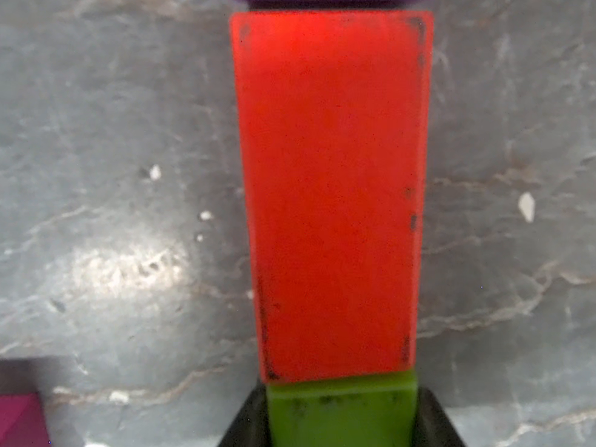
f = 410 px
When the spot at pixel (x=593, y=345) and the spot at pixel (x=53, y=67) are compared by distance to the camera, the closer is the spot at pixel (x=53, y=67).
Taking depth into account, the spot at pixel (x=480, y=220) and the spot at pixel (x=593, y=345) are 4.6 cm apart.
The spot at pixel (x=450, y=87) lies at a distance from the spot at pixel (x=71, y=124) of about 6.9 cm.
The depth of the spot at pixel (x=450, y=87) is 7.2 cm.
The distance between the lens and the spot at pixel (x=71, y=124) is 7.6 cm.
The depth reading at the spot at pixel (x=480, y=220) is 8.3 cm.
